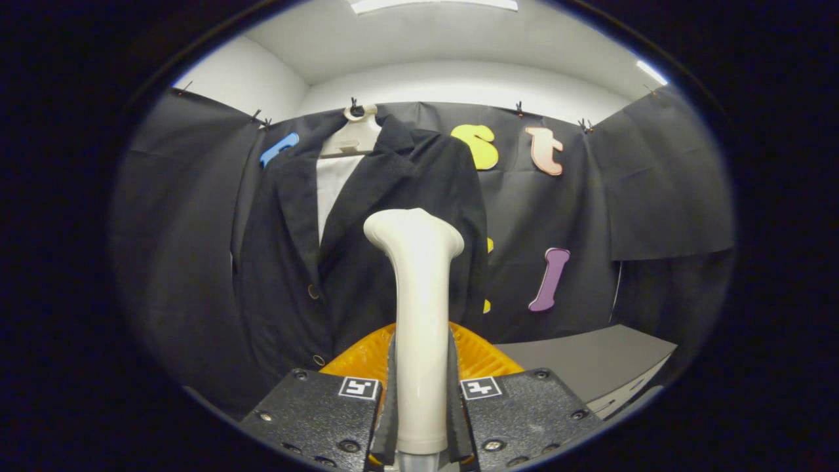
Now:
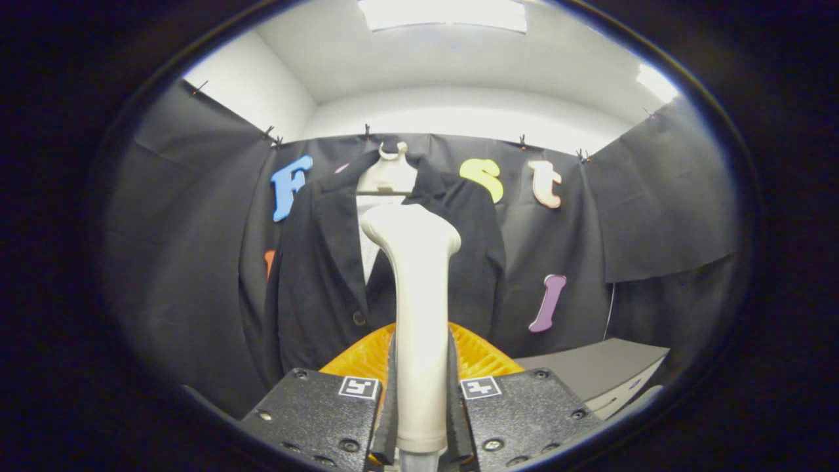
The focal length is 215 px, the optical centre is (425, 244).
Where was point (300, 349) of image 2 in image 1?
[263, 326]
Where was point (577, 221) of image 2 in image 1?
[580, 191]
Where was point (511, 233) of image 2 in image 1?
[508, 200]
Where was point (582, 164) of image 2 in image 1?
[585, 134]
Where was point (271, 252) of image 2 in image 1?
hidden
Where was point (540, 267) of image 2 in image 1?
[540, 239]
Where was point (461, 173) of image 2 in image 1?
[452, 139]
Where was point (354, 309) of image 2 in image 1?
[308, 281]
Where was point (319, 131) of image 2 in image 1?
[308, 110]
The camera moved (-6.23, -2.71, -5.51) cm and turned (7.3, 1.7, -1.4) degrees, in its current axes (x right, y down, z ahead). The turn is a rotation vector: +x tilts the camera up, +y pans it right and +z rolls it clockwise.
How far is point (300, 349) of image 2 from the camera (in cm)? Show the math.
Same point in image 1: (263, 326)
Lens distortion: too large to triangulate
Estimated depth ≈ 27.5 cm
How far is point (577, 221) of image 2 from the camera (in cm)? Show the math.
Same point in image 1: (580, 191)
Lens distortion: too large to triangulate
Estimated depth ≈ 85.2 cm
